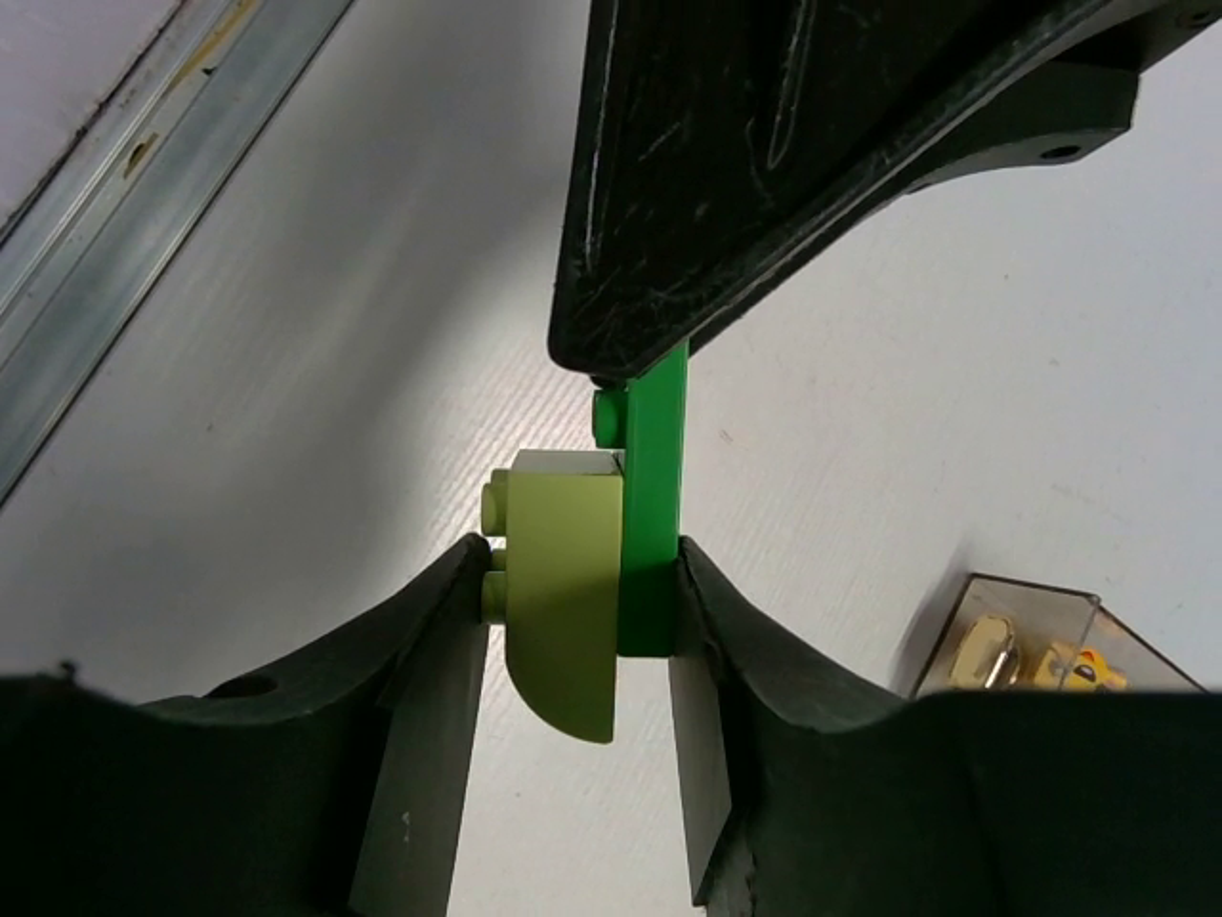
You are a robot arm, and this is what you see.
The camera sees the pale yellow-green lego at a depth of 124 millimeters.
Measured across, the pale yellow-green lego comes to 24 millimeters.
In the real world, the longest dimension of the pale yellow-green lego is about 47 millimeters.
